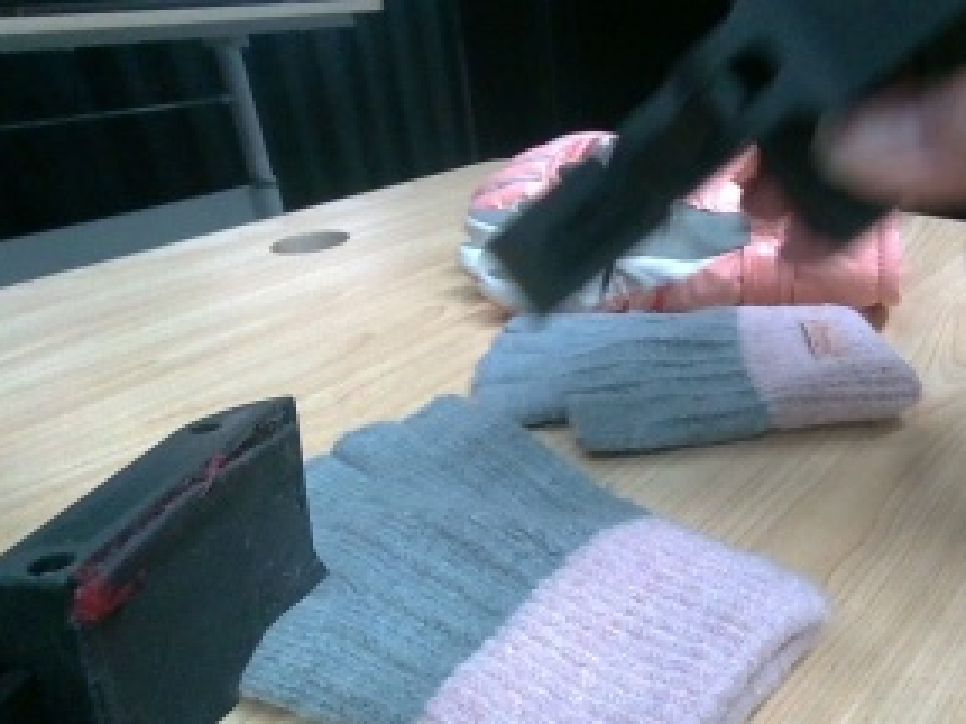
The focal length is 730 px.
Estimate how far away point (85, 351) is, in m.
0.340
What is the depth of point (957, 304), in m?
0.336
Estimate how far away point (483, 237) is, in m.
0.384
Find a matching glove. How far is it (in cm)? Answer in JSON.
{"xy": [718, 375], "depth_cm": 26.2}
